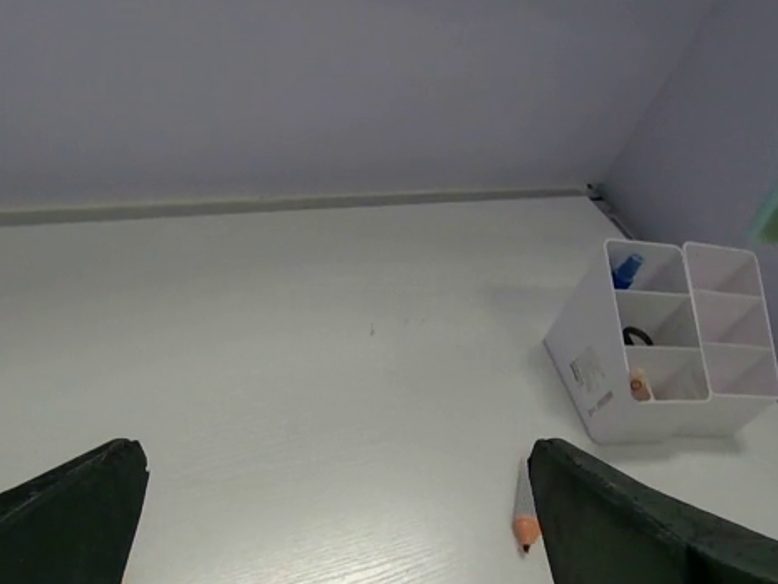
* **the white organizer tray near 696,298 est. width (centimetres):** 22.3
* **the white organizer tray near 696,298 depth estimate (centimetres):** 65.3
